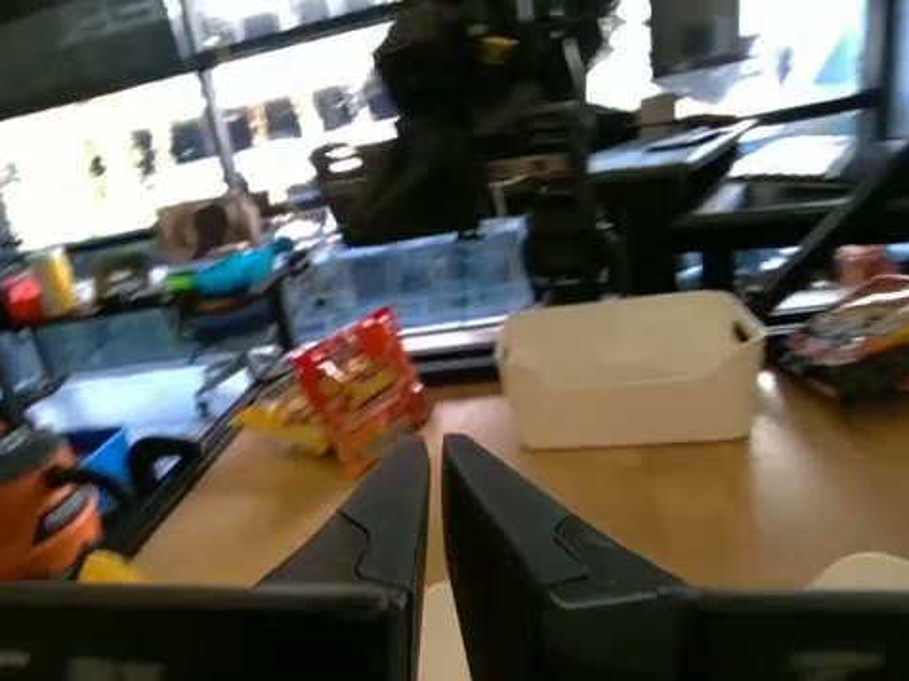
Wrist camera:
Someone wants to drag the yellow Maruchan packet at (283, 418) to the white rectangular plastic tray at (619, 390). Do they drag it right or left in the picture?
=> right
The white rectangular plastic tray at (619, 390) wider than 27 centimetres? Return a boolean.
=> false
